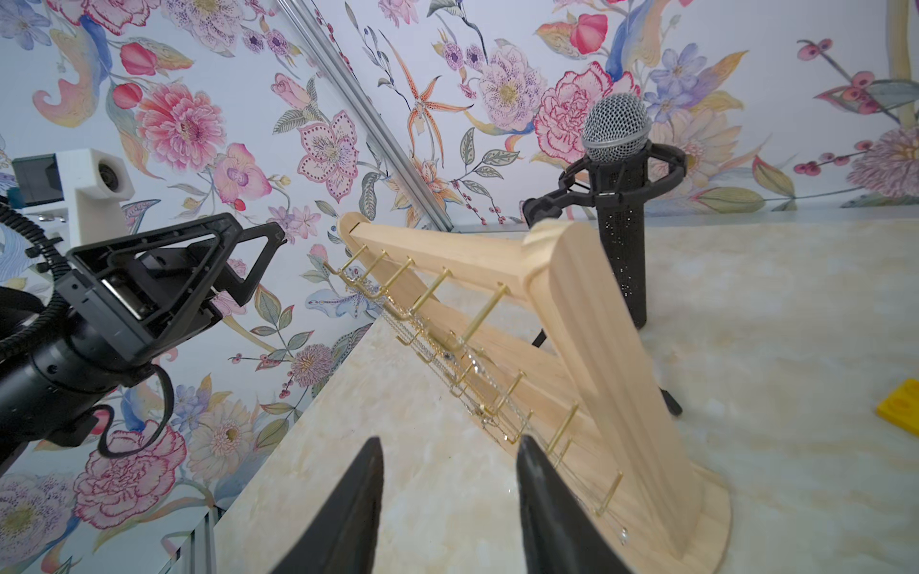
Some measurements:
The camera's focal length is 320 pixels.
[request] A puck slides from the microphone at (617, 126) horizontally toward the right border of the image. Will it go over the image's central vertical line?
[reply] no
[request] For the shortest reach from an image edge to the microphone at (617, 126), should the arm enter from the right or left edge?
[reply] right
